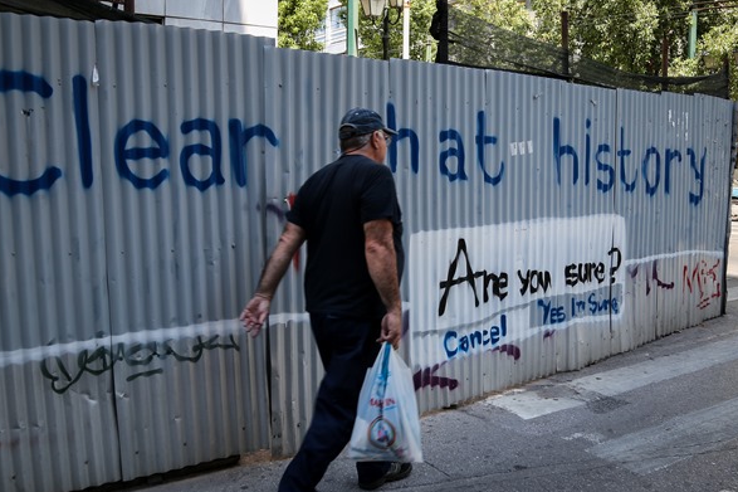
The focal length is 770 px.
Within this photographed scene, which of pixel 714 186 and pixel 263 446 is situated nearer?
pixel 263 446

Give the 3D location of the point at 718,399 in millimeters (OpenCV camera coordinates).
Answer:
(2572, 1133, 5775)

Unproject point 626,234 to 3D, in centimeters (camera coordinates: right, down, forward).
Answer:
(231, -10, 705)

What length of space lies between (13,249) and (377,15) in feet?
37.6

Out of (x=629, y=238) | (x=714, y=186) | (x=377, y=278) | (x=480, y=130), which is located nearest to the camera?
(x=377, y=278)

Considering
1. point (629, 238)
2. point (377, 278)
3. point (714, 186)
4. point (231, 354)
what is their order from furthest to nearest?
point (714, 186) > point (629, 238) > point (231, 354) > point (377, 278)

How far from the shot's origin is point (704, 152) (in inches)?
321

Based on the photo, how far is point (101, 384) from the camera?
12.3ft

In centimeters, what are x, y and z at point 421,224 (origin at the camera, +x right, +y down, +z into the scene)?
(35, -14, 520)

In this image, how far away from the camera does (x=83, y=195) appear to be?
11.9ft

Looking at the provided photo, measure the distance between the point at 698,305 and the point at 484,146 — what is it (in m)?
4.04

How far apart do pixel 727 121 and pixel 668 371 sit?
3409 millimetres

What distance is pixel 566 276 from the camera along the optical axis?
6.39 m

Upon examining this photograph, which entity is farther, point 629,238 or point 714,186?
point 714,186

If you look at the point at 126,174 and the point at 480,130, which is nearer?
the point at 126,174

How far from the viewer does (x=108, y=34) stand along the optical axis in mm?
3685

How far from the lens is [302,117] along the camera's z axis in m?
4.42

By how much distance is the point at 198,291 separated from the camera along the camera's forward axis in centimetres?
403

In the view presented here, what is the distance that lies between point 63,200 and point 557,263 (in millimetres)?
4037

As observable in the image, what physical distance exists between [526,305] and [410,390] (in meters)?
2.62

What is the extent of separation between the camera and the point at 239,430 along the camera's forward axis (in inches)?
167

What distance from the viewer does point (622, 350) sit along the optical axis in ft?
23.4

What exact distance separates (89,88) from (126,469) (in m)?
1.91
